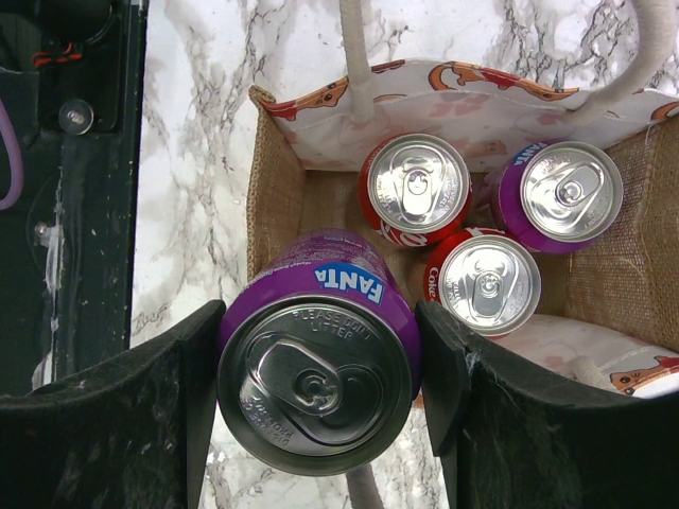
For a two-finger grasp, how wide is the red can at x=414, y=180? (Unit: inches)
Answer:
about 2.4 inches
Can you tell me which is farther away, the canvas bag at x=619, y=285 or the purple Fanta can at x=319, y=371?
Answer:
the canvas bag
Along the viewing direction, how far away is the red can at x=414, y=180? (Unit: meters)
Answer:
about 0.224 meters
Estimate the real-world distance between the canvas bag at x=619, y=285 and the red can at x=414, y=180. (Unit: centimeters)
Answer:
about 12.3 centimeters
